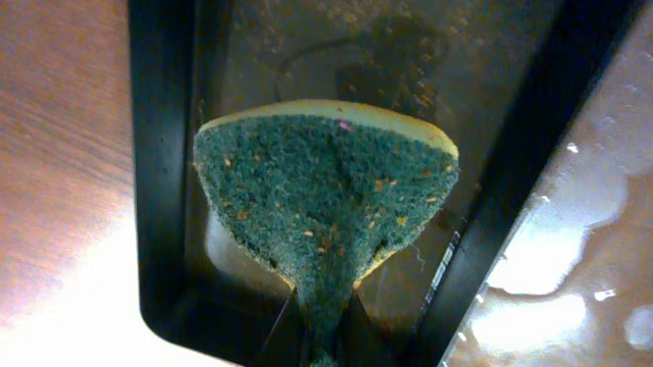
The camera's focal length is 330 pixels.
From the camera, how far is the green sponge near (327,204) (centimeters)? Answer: 7 centimeters
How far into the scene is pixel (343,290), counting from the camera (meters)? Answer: 0.08 meters
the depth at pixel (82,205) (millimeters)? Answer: 241 millimeters
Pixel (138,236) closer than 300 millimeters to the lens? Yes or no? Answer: yes
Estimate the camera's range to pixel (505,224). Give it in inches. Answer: 6 inches
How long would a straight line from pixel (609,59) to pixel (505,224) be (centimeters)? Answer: 7 centimeters
